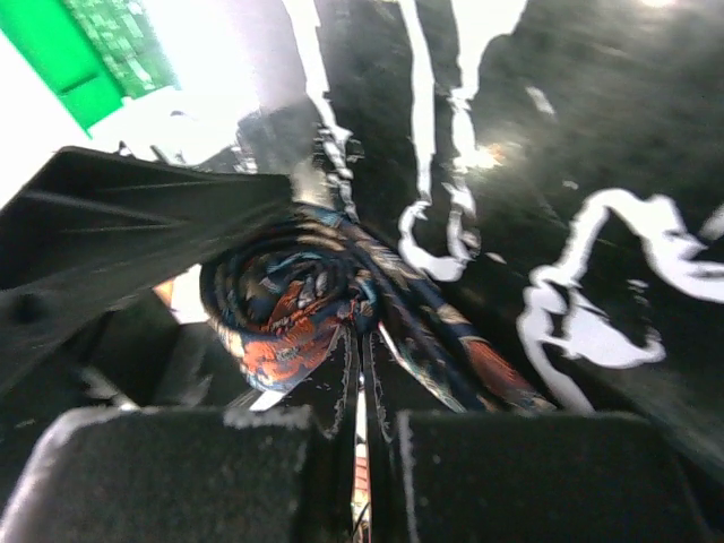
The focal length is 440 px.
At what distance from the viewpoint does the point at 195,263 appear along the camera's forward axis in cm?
13.4

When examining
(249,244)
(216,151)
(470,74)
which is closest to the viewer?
(470,74)

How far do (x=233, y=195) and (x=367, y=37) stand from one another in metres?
0.079

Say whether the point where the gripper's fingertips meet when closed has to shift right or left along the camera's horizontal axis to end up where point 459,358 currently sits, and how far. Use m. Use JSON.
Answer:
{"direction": "right", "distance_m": 0.025}

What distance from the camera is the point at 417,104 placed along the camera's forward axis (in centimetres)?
7.8

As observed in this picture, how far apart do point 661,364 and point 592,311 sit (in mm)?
13

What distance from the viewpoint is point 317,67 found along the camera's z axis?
9.9cm

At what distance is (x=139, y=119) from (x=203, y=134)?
0.322 metres

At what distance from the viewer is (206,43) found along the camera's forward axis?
5.96 inches

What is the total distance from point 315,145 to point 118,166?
7.1 cm

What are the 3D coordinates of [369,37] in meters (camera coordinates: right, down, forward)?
(0.000, -0.042, 0.077)

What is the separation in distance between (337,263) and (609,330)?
0.085 meters

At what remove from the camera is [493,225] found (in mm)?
82

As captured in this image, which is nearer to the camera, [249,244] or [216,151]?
[249,244]

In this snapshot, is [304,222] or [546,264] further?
[304,222]

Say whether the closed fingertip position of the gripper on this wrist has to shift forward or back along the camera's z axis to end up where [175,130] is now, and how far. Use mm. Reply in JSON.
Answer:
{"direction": "forward", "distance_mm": 194}

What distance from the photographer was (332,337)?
134mm

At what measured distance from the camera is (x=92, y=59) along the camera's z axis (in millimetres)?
455

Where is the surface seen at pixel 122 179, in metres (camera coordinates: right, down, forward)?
(-0.083, -0.033, 0.149)

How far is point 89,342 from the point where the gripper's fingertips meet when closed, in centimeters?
10.1

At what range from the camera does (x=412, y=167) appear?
0.093m

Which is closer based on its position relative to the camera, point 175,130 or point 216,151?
point 216,151

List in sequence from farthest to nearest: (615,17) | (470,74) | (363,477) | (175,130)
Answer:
(175,130), (363,477), (470,74), (615,17)

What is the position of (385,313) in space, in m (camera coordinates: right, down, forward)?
(0.006, 0.011, 0.133)

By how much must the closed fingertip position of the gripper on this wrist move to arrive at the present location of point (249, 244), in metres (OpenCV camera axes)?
(-0.038, -0.030, 0.002)

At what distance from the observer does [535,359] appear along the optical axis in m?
0.101
